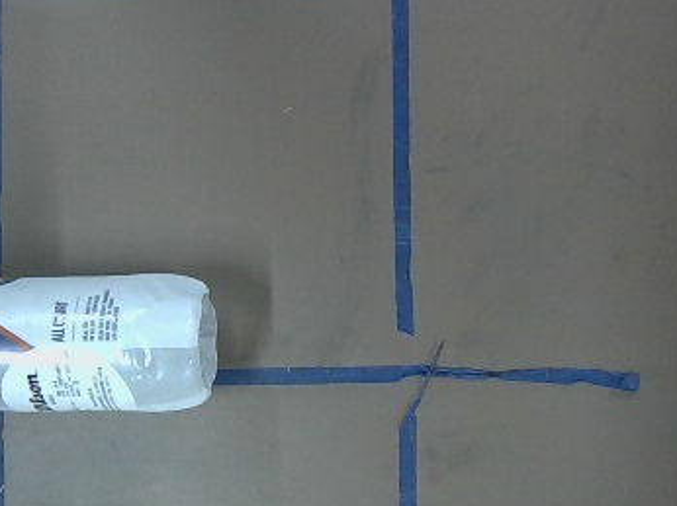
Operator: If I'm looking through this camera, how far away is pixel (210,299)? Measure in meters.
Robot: Approx. 0.541 m
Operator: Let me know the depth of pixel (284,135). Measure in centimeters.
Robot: Approx. 54.8 cm
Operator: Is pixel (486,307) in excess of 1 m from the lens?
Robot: No
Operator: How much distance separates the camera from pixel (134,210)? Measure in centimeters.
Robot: Approx. 54.8 cm
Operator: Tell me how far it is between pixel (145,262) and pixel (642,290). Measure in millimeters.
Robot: Approx. 294 mm
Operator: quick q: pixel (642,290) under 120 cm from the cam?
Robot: Yes
